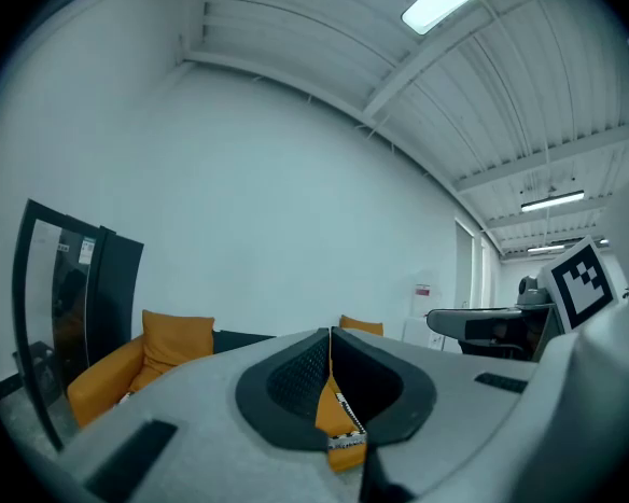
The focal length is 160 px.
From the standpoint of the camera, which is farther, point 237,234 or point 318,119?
point 318,119

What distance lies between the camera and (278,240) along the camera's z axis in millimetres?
998

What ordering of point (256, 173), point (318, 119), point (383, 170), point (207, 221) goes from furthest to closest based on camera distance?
point (383, 170) > point (318, 119) > point (256, 173) > point (207, 221)

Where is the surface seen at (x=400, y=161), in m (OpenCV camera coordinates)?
(0.958, -1.026, 1.556)

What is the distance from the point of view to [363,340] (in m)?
0.086

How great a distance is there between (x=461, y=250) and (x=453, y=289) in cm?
67.2

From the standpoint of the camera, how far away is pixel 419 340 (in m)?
1.105

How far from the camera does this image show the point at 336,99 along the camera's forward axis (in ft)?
3.673

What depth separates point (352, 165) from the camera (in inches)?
50.60

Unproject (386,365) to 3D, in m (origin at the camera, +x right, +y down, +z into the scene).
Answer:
(0.031, 0.050, 0.059)

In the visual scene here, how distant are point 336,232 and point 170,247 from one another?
1059 mm

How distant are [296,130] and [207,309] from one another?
1403 mm

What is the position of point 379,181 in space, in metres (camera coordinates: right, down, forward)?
(0.605, -0.658, 1.382)

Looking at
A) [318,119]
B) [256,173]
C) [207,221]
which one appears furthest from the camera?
[318,119]

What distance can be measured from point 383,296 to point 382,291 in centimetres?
4.7

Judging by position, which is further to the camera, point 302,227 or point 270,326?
point 302,227

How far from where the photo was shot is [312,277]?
1.056m

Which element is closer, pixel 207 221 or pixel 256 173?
pixel 207 221

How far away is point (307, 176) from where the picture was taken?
43.98 inches

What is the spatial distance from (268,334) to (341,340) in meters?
0.980

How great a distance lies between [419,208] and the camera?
1577 millimetres

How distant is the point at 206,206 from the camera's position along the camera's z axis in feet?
2.799

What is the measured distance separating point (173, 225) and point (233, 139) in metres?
0.689
